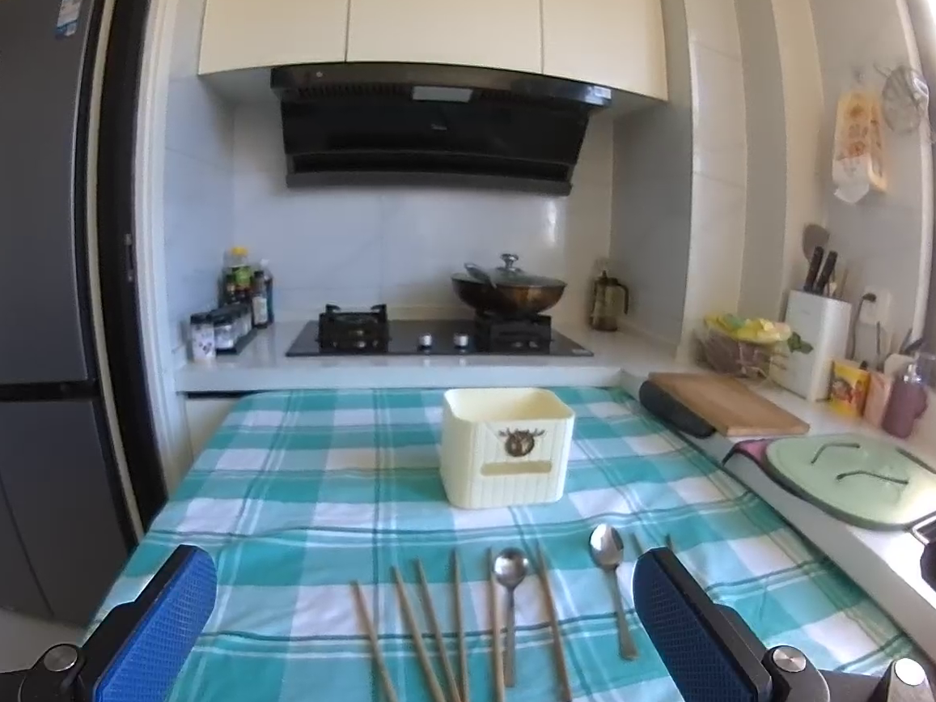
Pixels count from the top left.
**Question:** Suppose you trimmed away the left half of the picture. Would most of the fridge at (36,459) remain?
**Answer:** no

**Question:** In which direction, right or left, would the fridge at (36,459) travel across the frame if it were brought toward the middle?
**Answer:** right

